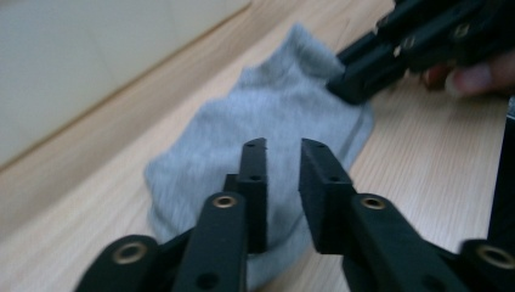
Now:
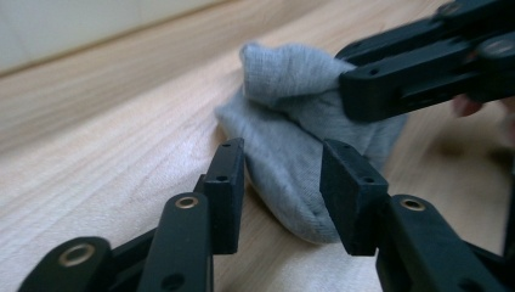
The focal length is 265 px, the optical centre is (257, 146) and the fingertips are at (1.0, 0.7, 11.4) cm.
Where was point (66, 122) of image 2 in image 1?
[67, 185]
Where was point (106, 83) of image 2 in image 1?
[96, 144]
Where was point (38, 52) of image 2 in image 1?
[38, 133]
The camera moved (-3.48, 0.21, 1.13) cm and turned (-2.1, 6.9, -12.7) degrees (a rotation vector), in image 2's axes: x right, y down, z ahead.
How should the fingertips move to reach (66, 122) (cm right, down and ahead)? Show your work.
Match in image 1: (67, 185)
Lens distortion: small
Corrected for the turn = (67, 185) rotated by (2.1, -6.9, 12.7) degrees = (11, 128)
Parallax in x = 11 - 66 = -55 px
Pixels from centre = 11 - 257 = -246 px
Depth = (focal length * move right - pixels from centre * move ahead) / parallax = (265 * (-3.48) - (-246) * 1.13) / (-55) = (-922.2 - (-277.98)) / (-55) = -644.22 / (-55) = 11.7 cm
Right of the camera ≈ -8.6 cm
Down from the camera ≈ -1.1 cm
From the fingertips = (right, down, depth) - fingertips = (-8.6, -1.1, 11.7) - (1.0, 0.7, 11.4) = (-9.6, -1.8, 0.3) cm
Between the fingers? no
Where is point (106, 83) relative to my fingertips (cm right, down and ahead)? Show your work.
Match in image 1: (96, 144)
Lens distortion: small
Corrected for the turn = (96, 144) rotated by (2.1, -6.9, 12.7) degrees = (54, 91)
Parallax in x = 54 - 106 = -52 px
Pixels from centre = 54 - 257 = -203 px
Depth = (focal length * move right - pixels from centre * move ahead) / parallax = (265 * (-3.48) - (-203) * 1.13) / (-52) = (-922.2 - (-229.39)) / (-52) = -692.81 / (-52) = 13.3 cm
Right of the camera = (x - centre x) * depth / focal length = (106 - 257) * 13.3 / 265 = -7.6 cm
Down from the camera = (y - centre y) * depth / focal length = (83 - 146) * 13.3 / 265 = -3.2 cm
From the fingertips = (right, down, depth) - fingertips = (-7.6, -3.2, 13.3) - (1.0, 0.7, 11.4) = (-8.6, -3.9, 1.9) cm
Between the fingers? no
